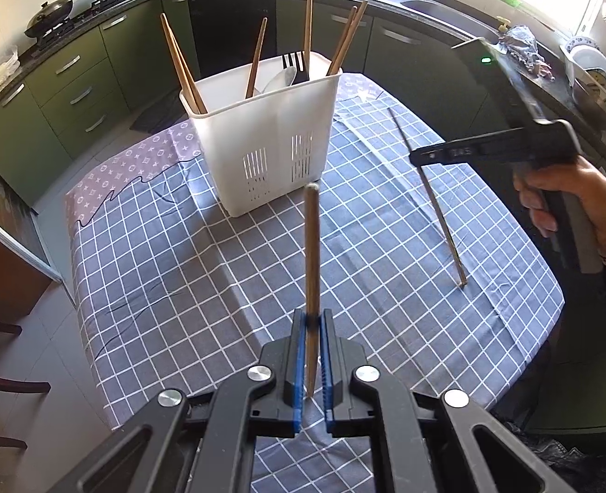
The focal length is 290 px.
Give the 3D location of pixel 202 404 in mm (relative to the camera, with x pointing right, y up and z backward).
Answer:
(-30, -47, -72)

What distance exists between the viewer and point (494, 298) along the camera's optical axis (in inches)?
11.60

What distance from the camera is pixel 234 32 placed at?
100.5cm

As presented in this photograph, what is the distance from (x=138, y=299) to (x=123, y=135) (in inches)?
66.43

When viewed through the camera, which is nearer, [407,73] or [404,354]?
[404,354]

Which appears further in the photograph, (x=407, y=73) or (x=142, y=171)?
(x=407, y=73)

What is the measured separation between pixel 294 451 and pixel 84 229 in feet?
1.297

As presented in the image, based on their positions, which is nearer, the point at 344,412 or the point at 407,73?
the point at 344,412

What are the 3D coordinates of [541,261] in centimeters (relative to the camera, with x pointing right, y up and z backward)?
(36.2, -2.2, -32.1)

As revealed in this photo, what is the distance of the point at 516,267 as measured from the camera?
31.6 centimetres

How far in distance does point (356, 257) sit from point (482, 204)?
22.5 centimetres

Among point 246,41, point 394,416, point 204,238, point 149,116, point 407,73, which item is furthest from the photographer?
point 149,116

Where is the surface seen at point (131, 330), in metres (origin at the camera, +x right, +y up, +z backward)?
(-0.194, -0.094, -0.269)

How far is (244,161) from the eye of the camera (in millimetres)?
263

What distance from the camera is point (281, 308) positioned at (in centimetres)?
28.9

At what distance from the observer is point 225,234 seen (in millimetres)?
327

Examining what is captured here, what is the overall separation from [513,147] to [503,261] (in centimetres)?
22.0

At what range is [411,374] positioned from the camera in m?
0.257

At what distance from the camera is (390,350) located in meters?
0.270

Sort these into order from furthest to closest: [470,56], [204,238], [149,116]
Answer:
[149,116], [204,238], [470,56]

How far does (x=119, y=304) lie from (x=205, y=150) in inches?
8.17

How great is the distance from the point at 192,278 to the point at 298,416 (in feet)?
0.862

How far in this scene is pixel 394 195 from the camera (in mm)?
359
